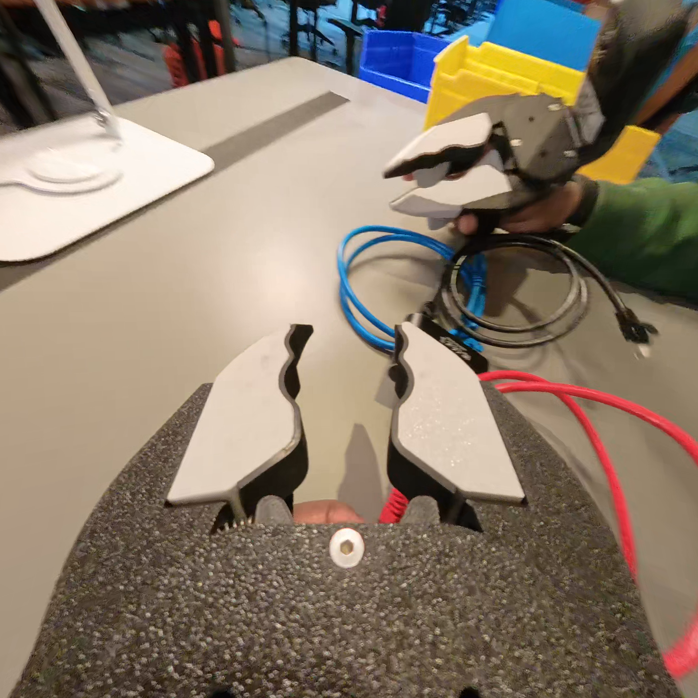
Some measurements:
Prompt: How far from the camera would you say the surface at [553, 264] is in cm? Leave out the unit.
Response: 34.2

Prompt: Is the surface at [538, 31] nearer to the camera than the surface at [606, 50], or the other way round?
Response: surface at [606, 50]

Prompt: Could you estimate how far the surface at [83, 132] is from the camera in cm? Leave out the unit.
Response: 32.2

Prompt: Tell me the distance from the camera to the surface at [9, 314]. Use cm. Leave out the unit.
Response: 19.9

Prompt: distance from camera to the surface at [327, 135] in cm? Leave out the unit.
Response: 43.3

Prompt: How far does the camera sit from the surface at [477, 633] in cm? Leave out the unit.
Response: 4.1

